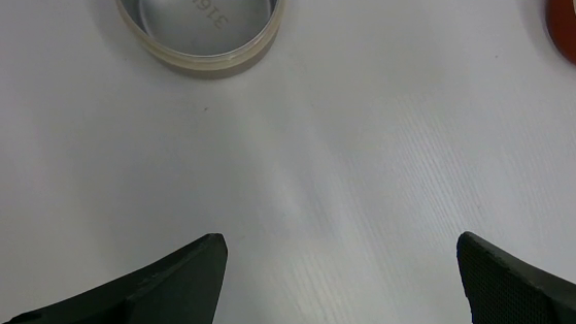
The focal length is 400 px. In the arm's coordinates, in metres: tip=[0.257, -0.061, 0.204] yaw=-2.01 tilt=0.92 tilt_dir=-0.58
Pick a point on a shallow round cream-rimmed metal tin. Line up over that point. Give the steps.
Shallow round cream-rimmed metal tin: pixel (202, 5)
Spot straight below the gripper: (298, 223)
Gap right in the image ≈ -0.078 m
Gap up in the image ≈ 0.172 m
Image right, in the arm's axes = (cos(yaw), sin(yaw)) = (cos(-2.01), sin(-2.01)) = (-0.425, -0.905)
Image up, in the arm's axes = (-sin(yaw), cos(yaw)) = (0.905, -0.425)
Move = gap right × image right + gap up × image up = -0.078 × (-0.425, -0.905) + 0.172 × (0.905, -0.425) = (0.189, -0.003) m
Goal = tip + move = (0.257, -0.061) + (0.189, -0.003) = (0.446, -0.064) m
Distance to move = √(0.189² + (-0.003)²) = 0.189 m
Lined up before the move (within 0.02 m)? 0.189 ≥ 0.02, so no
